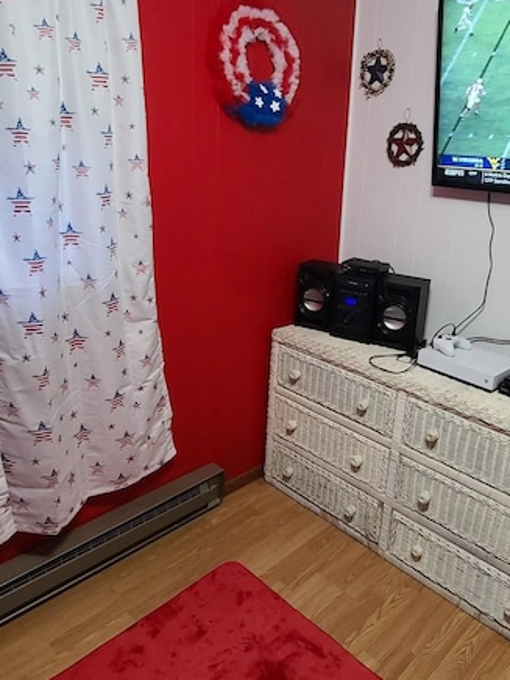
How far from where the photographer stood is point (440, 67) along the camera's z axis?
210cm

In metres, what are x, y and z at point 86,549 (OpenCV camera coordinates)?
(-0.60, 0.75, 2.17)

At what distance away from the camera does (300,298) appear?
259 cm

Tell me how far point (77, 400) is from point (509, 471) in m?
1.47

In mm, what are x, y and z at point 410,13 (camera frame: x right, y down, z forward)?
(662, -1379, 2276)

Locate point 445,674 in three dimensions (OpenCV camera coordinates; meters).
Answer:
(0.62, 1.06, 1.82)

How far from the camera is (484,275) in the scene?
7.40 feet

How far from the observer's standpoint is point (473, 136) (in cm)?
208

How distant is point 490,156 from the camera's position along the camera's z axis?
80.4 inches

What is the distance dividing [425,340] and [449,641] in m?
1.18

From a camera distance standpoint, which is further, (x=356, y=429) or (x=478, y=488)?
(x=356, y=429)

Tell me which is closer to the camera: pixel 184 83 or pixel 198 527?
pixel 184 83

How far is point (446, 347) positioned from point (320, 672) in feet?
3.97

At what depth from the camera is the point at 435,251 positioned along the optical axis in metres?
2.40

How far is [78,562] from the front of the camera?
84.6 inches

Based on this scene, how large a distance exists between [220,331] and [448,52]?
1.44m

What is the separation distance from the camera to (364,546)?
2373 mm

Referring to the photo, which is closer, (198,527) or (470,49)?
(470,49)

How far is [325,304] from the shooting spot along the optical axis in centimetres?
254

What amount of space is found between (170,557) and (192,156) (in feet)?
5.07

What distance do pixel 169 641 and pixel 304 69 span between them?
222cm
